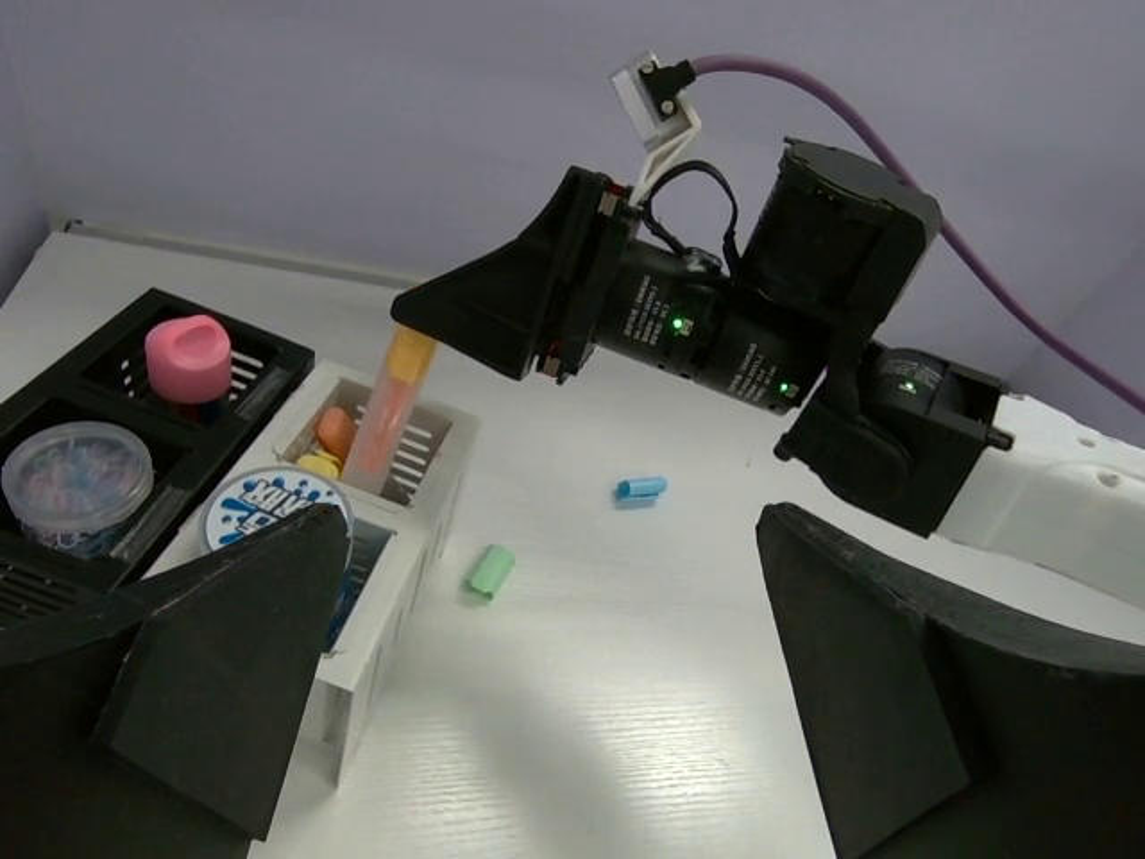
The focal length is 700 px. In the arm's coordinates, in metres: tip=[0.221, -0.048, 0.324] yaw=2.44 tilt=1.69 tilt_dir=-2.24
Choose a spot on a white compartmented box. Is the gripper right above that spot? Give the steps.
White compartmented box: at (403, 523)
Where the gripper would land: below the picture
Gap right in the picture ≈ -0.031 m
Gap up in the picture ≈ 0.137 m
Picture right, in the arm's axes = (cos(yaw), sin(yaw)) = (cos(2.44), sin(2.44)) = (-0.764, 0.645)
Picture up, in the arm's axes = (-sin(yaw), cos(yaw)) = (-0.645, -0.764)
Move = gap right × picture right + gap up × picture up = -0.031 × (-0.764, 0.645) + 0.137 × (-0.645, -0.764) = (-0.065, -0.125) m
Goal = tip + move = (0.221, -0.048) + (-0.065, -0.125) = (0.156, -0.173) m
Distance to move = √((-0.065)² + (-0.125)²) = 0.141 m
Lined up (within 0.02 m)? 0.141 ≥ 0.02, so no
